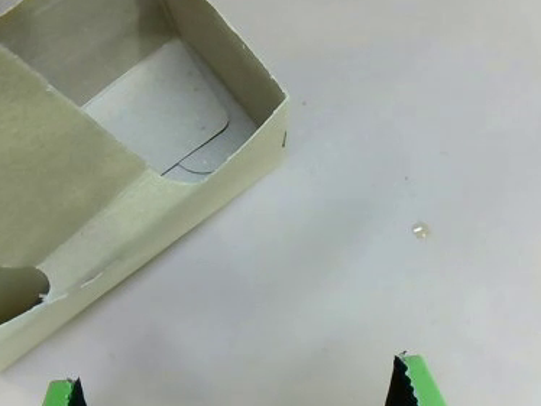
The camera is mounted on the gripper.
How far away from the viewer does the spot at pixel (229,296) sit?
about 9 in
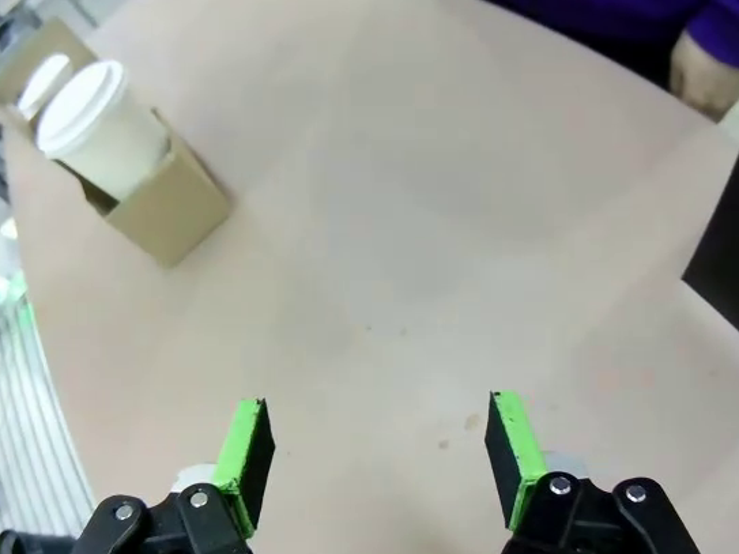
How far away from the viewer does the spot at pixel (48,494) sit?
about 21 in
